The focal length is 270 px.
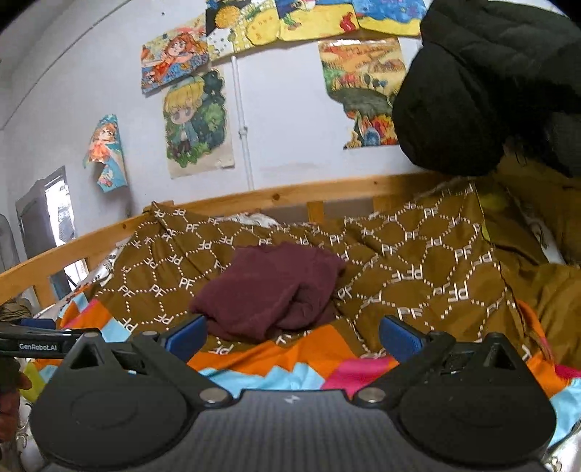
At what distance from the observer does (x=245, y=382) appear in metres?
0.307

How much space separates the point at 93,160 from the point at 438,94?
1.048m

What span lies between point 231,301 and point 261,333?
76mm

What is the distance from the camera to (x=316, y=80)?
2.282 ft

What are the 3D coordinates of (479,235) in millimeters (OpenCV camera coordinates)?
(327, -32, 398)

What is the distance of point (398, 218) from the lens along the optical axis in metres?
0.572

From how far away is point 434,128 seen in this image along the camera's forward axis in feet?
1.365

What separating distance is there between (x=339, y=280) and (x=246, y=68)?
28.59 inches

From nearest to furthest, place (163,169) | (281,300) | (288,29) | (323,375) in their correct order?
(323,375) < (281,300) < (288,29) < (163,169)

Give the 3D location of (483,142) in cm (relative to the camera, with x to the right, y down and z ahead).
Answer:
(35.0, -20.7, 37.8)

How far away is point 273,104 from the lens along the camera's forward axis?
74.4 centimetres

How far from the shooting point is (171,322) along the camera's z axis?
45.8 cm

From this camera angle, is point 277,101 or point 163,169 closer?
point 277,101

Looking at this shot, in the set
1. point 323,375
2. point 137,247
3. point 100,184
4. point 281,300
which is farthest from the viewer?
point 100,184

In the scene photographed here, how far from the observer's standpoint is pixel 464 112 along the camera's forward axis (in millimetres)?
361

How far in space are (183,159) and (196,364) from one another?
736mm

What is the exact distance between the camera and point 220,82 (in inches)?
29.09

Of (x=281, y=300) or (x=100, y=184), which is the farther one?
(x=100, y=184)

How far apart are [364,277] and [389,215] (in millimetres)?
227

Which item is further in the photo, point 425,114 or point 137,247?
point 137,247

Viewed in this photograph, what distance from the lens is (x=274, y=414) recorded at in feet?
0.165

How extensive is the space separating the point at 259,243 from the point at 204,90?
58.0cm

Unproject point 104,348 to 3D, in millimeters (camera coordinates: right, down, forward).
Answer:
(-59, 29, 64)
